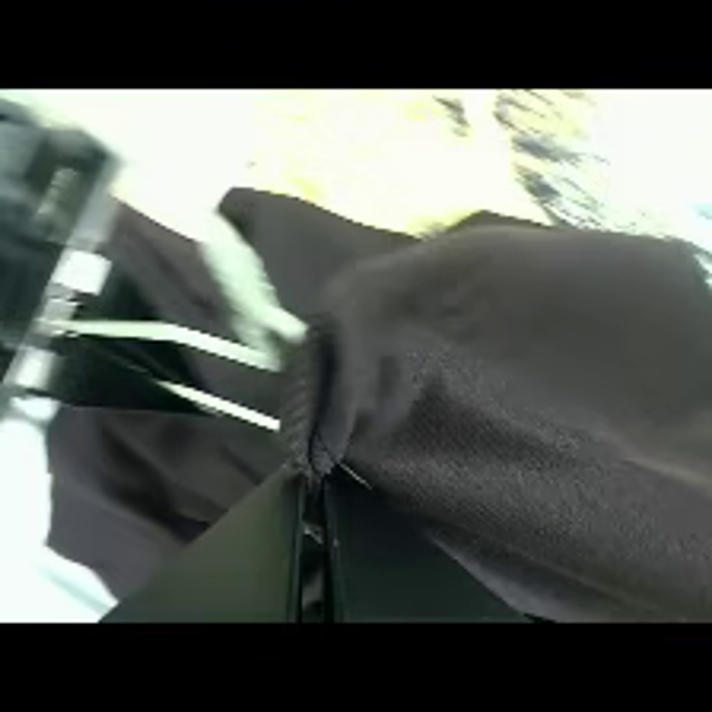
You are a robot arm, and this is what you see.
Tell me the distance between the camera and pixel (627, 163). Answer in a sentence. It's 404 millimetres away.
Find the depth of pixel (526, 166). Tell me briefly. About 420 millimetres from the camera.
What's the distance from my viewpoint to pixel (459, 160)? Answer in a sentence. The depth is 431 millimetres.
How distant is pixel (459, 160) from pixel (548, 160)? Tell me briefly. Approximately 50 millimetres.
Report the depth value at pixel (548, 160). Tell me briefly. Roughly 417 millimetres from the viewpoint.
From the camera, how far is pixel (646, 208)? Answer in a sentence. That's 398 millimetres.
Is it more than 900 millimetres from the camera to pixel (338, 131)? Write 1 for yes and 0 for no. 0
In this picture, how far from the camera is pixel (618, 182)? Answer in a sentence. I'd estimate 404 millimetres.
